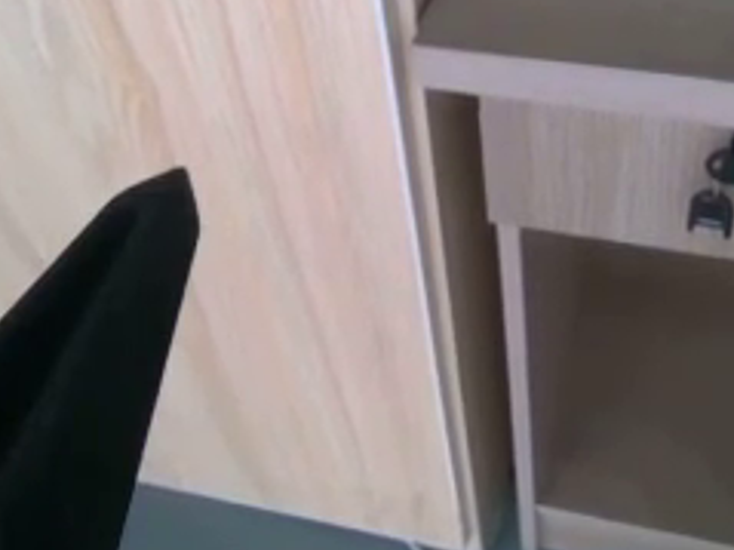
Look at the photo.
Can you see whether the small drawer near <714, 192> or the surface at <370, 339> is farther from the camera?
surface at <370, 339>
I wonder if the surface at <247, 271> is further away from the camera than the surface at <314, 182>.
yep
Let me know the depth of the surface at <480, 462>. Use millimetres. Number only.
870
